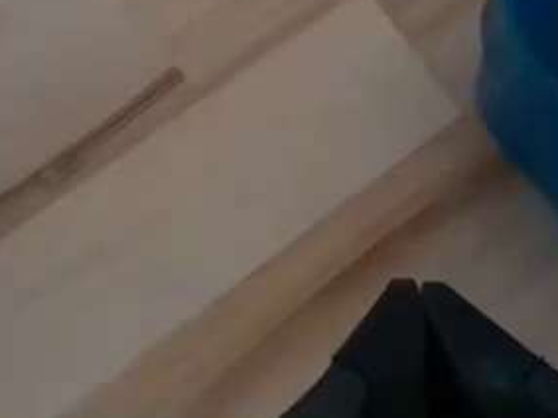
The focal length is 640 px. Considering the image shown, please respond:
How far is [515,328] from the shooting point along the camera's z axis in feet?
0.525

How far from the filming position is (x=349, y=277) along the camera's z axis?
0.541ft

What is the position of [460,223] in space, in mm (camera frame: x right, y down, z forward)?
(48, 4, 162)

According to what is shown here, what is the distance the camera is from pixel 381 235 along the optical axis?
164 millimetres

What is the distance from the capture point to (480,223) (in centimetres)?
16.2

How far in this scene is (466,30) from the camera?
0.163 meters

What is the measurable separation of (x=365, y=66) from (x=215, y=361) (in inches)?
3.38

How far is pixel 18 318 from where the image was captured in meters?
0.173

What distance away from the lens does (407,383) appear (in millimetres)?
69

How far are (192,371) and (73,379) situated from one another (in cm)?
3.0

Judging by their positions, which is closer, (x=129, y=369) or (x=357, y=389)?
(x=357, y=389)

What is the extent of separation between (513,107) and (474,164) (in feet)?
0.078

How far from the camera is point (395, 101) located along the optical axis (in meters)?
0.164

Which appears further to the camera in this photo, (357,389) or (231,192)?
(231,192)

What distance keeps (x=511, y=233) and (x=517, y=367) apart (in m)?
0.097

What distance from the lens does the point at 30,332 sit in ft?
0.567

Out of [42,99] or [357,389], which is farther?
[42,99]

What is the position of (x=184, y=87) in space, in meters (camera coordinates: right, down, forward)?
(-0.024, -0.031, 0.170)

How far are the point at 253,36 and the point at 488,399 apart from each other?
125mm

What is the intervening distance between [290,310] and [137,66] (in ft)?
0.245

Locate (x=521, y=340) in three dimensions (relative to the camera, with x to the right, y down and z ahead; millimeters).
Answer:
(63, 34, 160)
